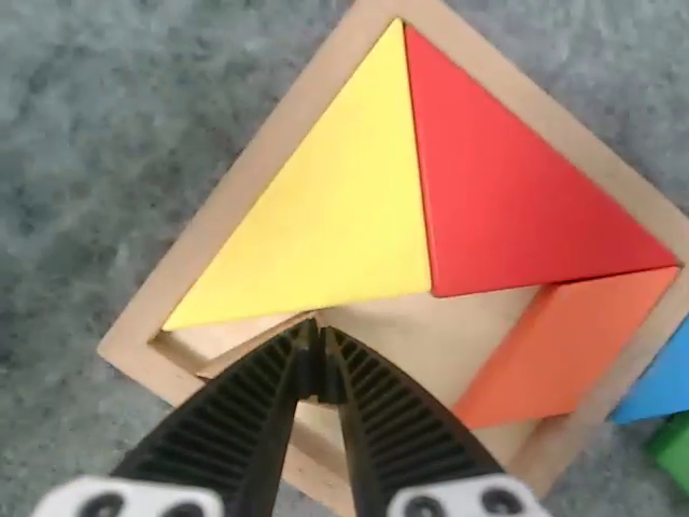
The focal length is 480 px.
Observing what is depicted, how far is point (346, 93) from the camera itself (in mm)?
119

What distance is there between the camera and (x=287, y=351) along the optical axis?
0.111m

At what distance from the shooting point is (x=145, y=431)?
0.131 metres

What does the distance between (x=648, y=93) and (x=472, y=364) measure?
0.090 metres

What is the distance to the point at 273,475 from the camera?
9.6cm

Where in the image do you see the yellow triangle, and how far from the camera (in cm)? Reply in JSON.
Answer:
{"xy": [324, 231], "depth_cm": 12.1}

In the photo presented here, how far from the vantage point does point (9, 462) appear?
128 mm

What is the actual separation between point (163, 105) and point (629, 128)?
12.6 cm

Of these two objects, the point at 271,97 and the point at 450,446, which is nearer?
the point at 450,446

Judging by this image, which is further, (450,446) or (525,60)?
(525,60)

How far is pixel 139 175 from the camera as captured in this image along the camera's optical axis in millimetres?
124

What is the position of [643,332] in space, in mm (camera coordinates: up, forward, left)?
(-20, 133, -78)

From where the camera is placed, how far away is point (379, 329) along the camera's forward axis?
5.21 inches

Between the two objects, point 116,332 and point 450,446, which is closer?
point 450,446

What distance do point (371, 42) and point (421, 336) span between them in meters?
0.077

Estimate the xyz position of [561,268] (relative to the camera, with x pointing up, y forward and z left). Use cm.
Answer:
(-0.3, 12.7, -5.4)

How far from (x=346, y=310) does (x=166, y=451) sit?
0.060m

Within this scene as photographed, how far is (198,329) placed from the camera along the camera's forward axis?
0.415 feet
